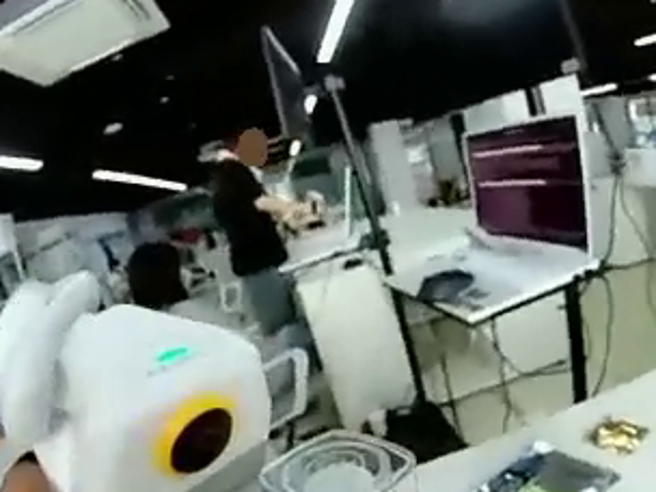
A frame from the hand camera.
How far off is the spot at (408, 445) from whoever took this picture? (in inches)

58.8 inches.

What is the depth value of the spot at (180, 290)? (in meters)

1.437 meters.

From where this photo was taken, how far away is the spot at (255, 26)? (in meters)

3.448 meters.

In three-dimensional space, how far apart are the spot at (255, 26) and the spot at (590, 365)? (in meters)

3.394 meters.

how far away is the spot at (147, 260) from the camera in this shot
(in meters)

1.399 meters.

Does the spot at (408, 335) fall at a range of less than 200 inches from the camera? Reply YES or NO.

YES.

